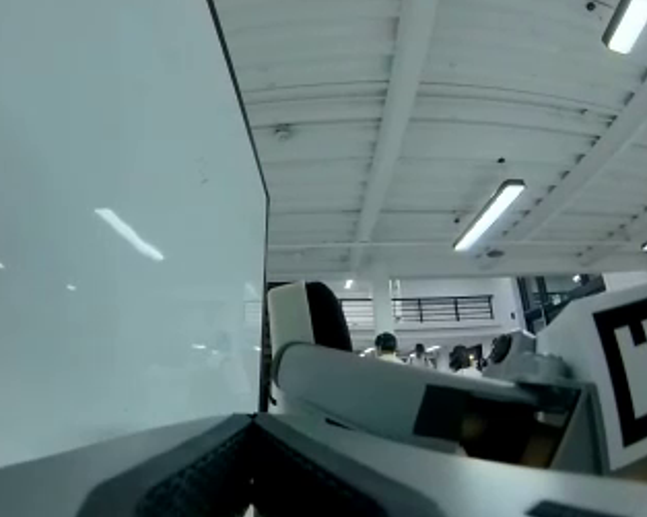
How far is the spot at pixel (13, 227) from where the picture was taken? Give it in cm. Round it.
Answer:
approx. 9 centimetres
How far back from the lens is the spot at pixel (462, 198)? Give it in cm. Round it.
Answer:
approx. 284 centimetres
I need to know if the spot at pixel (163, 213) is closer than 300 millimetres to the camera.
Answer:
yes
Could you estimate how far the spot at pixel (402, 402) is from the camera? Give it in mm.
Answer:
approx. 110 millimetres
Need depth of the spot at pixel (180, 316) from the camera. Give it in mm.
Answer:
approx. 271 millimetres
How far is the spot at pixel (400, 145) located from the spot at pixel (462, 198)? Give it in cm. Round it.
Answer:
approx. 103 centimetres
